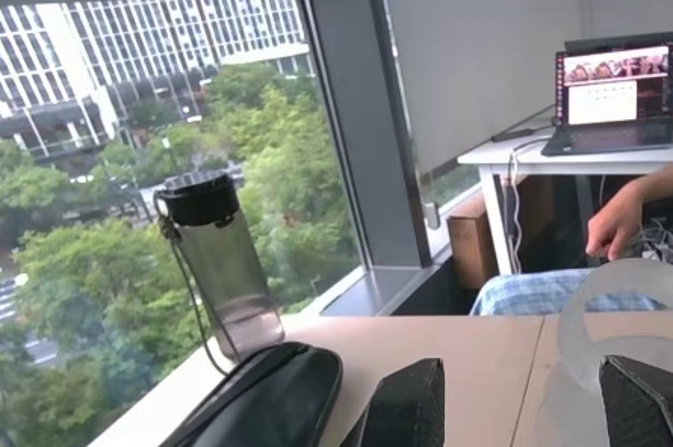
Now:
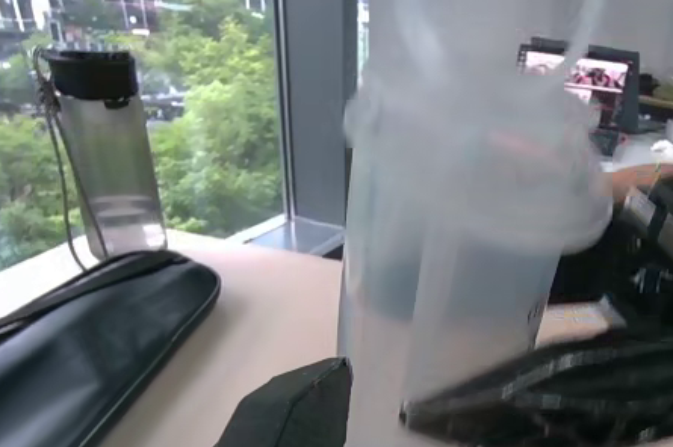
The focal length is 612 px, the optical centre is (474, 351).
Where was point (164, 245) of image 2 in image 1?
[282, 333]
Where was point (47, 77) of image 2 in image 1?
[166, 214]
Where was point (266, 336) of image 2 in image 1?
hidden
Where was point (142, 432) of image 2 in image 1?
out of view
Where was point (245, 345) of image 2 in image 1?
hidden
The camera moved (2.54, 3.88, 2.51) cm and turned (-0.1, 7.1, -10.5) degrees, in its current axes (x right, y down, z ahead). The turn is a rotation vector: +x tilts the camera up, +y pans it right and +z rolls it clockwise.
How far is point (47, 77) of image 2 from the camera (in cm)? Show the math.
In image 1: (166, 214)
Lens distortion: too large to triangulate
Estimated depth ≈ 46.2 cm
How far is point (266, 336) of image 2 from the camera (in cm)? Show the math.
In image 1: hidden, so can't triangulate
Estimated depth ≈ 46.8 cm
